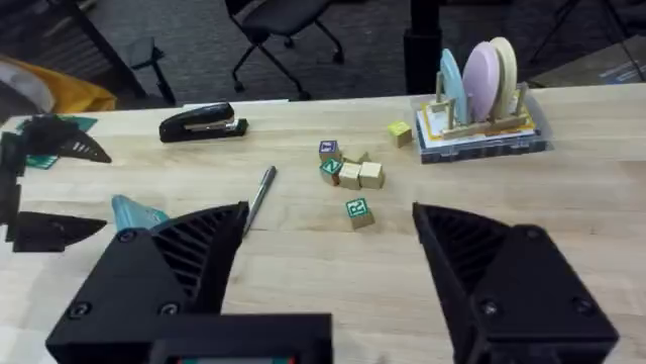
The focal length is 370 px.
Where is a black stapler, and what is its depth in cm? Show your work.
Location: (207, 122)
Opposite edges: (159, 126), (244, 118)
Size in the image = √((244 − 159)² + (126 − 118)²) = 85 px
Real size ≈ 17.3 cm
Distance from the camera = focal length × real size / size in the image = 370 × 17.3 / 85 = 75.3 cm
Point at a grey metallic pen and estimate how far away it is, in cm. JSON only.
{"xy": [270, 173], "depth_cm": 64.0}
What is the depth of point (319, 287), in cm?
49.4
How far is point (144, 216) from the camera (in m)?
0.538
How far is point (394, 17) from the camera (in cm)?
267.6
